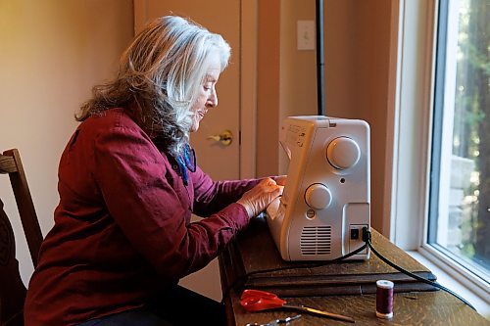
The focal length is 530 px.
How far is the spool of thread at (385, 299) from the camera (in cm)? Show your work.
Opposite edges: (384, 279), (384, 318)
True size parallel to the image plane ~ 6.6 cm
Size in pixels = 318 - 279 = 39 px
Depth = focal length * true size / size in pixels = 530 * 6.6 / 39 = 89.7 cm
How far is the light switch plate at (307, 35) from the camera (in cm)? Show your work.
Opposite edges: (306, 20), (306, 50)
True size parallel to the image plane ~ 12.0 cm
Size in pixels = 50 - 20 = 30 px
Depth = focal length * true size / size in pixels = 530 * 12.0 / 30 = 212.0 cm
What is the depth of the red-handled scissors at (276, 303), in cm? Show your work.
Opposite edges: (240, 306), (350, 317)
True size parallel to the image plane ~ 19.5 cm
Size in pixels = sqrt((350 - 240)**2 + (317 - 306)**2) = 111 px
Depth = focal length * true size / size in pixels = 530 * 19.5 / 111 = 93.1 cm
